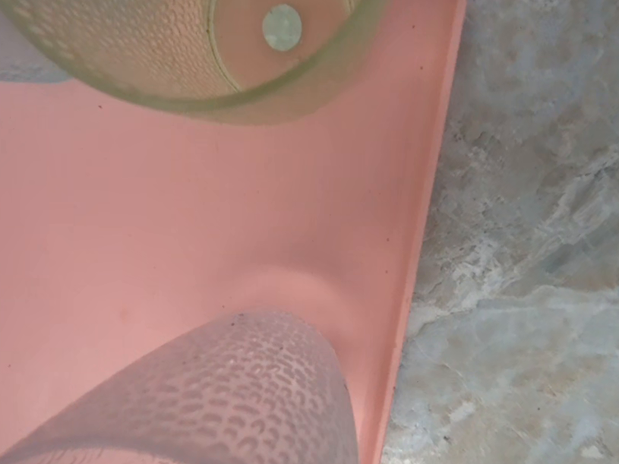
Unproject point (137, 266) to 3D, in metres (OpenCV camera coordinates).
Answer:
(-0.064, 0.014, 0.199)

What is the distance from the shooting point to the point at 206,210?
0.194 metres

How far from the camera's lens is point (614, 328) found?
0.180 meters

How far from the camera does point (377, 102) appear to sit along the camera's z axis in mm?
184

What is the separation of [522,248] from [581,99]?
2.02 inches

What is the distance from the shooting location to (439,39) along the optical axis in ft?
0.582

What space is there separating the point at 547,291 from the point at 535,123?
0.186ft

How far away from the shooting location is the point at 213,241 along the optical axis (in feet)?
0.639

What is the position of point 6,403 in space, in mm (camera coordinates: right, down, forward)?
(-122, 67, 211)

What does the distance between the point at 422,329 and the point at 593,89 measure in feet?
0.322

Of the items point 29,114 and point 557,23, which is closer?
point 557,23

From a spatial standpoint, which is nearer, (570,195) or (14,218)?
(570,195)

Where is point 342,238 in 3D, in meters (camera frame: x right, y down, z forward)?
(0.012, 0.004, 0.188)

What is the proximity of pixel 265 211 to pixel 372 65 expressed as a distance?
2.36 inches

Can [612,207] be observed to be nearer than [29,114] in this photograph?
Yes

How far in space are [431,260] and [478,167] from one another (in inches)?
1.38

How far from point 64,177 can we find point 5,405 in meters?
0.091

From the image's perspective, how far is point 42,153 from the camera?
0.201 m

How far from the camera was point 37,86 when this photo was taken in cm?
20.0

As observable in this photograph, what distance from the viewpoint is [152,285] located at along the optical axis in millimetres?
199

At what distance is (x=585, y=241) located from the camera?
7.08 inches
